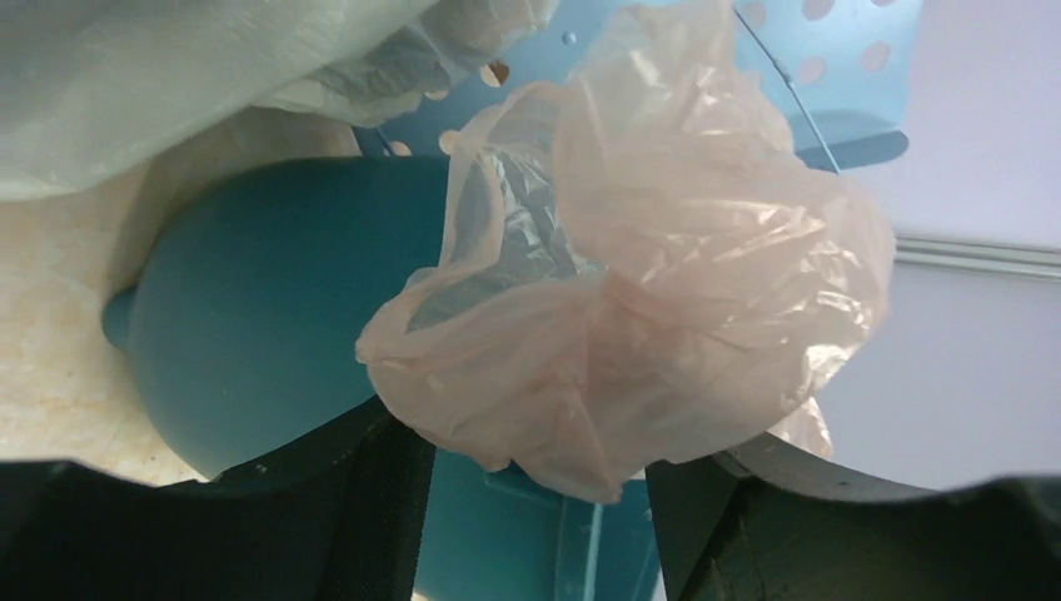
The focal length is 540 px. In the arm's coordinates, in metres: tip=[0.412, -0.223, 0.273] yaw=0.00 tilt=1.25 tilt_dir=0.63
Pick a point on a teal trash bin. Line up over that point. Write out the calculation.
Teal trash bin: pixel (282, 259)
Spot straight below the gripper: (22, 282)
Error right in the picture ≈ 0.036 m
Error up in the picture ≈ 0.014 m
Picture right, in the arm's axes = (cos(yaw), sin(yaw)) = (cos(0.00), sin(0.00)) = (1.000, 0.000)
Picture up, in the arm's axes = (-sin(yaw), cos(yaw)) = (0.000, 1.000)
Move = error right × picture right + error up × picture up = 0.036 × (1.000, 0.000) + 0.014 × (0.000, 1.000) = (0.036, 0.014) m
Target = tip + move = (0.412, -0.223) + (0.036, 0.014) = (0.448, -0.209) m
Distance to move = √(0.036² + 0.014²) = 0.039 m
Already lined up (within 0.02 m)? 0.039 ≥ 0.02, so no
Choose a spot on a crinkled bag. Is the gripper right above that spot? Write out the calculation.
Crinkled bag: pixel (649, 297)
Spot straight below the gripper: (22, 282)
Error right in the picture ≈ -0.046 m (as if seen from straight overhead; perspective puts the point's pixel right of the landing spot)
Error up in the picture ≈ 0.037 m (as if seen from straight overhead; perspective puts the point's pixel below the landing spot)
Picture right, in the arm's axes = (cos(yaw), sin(yaw)) = (cos(0.00), sin(0.00)) = (1.000, 0.000)
Picture up, in the arm's axes = (-sin(yaw), cos(yaw)) = (0.000, 1.000)
Move = error right × picture right + error up × picture up = -0.046 × (1.000, 0.000) + 0.037 × (0.000, 1.000) = (-0.046, 0.037) m
Target = tip + move = (0.412, -0.223) + (-0.046, 0.037) = (0.366, -0.186) m
Distance to move = √((-0.046)² + 0.037²) = 0.059 m
Lined up (within 0.02 m)? 0.059 ≥ 0.02, so no
